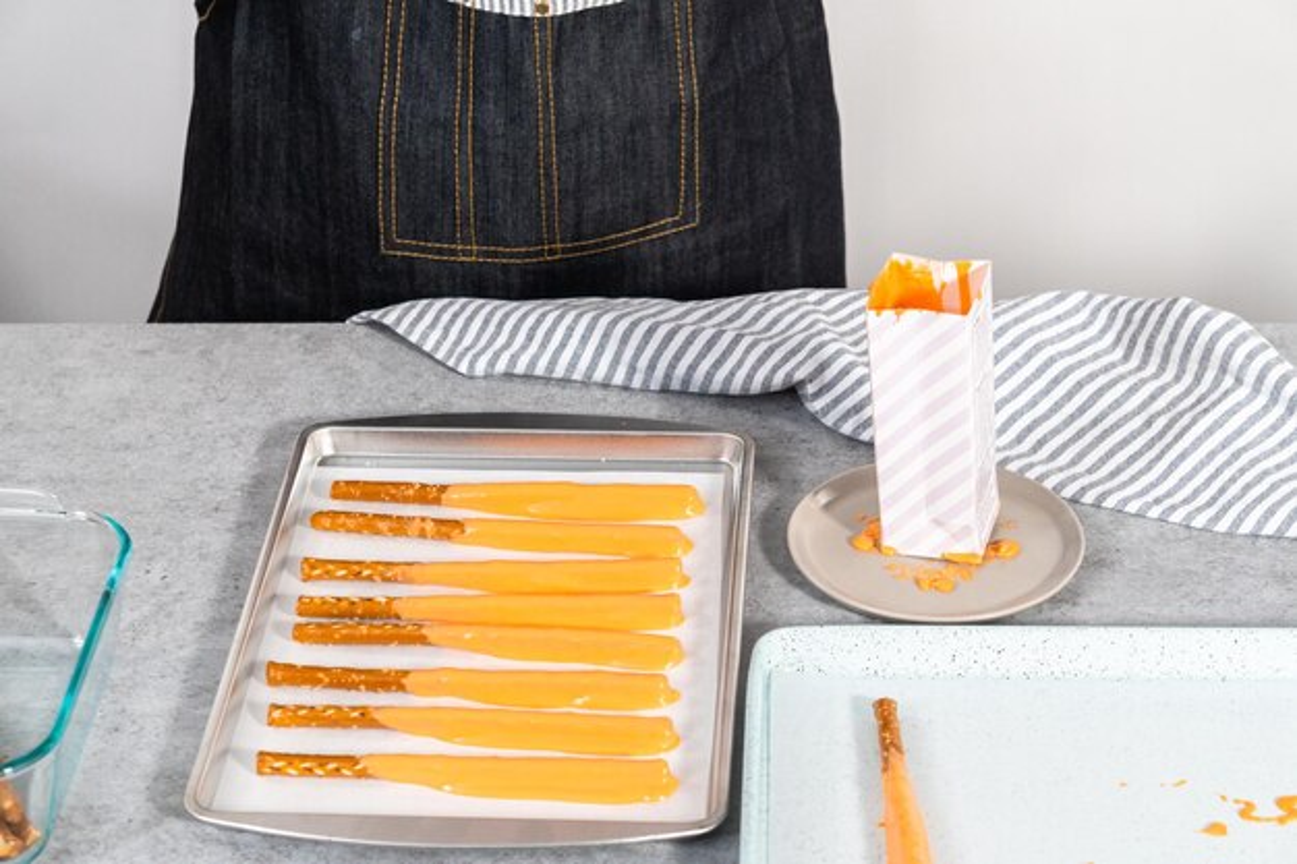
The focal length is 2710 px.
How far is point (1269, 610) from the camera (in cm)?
136.7
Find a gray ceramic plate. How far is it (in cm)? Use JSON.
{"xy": [894, 574], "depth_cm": 138.9}
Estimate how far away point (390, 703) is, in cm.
132.5
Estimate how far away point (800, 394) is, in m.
1.534
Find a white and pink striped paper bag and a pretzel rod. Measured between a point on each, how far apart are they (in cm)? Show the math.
White and pink striped paper bag: at (933, 407), depth ≈ 133.6 cm
Pretzel rod: at (494, 773), depth ≈ 127.9 cm
Offset in the image plane ≈ 27.5 cm
Depth offset = 133.6 - 127.9 = 5.7 cm
Total distance = √(offset in the image plane² + depth offset²) = √(27.5² + 5.7²) = 28.1 cm
